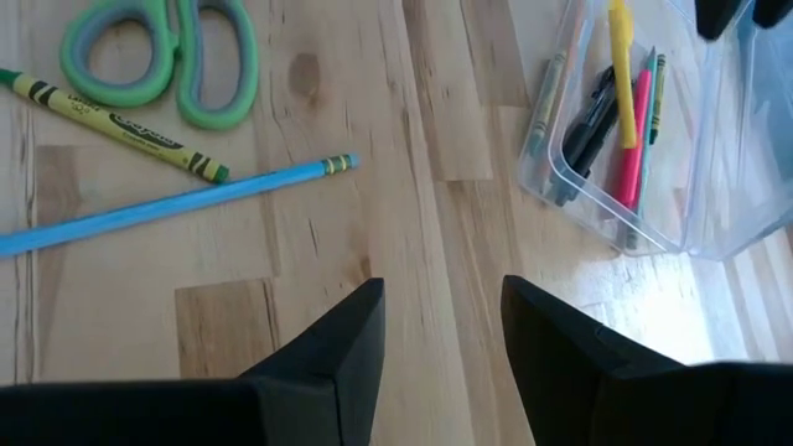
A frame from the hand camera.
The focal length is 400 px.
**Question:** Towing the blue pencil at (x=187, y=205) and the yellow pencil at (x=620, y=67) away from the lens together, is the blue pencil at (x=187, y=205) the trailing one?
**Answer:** yes

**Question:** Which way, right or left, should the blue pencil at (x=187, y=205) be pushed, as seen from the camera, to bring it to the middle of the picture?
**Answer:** right

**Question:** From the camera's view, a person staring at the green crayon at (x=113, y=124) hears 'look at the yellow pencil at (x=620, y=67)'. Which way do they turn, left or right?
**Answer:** right

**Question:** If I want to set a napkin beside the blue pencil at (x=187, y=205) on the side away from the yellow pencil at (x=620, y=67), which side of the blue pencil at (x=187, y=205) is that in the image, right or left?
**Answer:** left

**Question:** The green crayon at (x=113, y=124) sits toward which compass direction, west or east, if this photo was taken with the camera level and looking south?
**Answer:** east

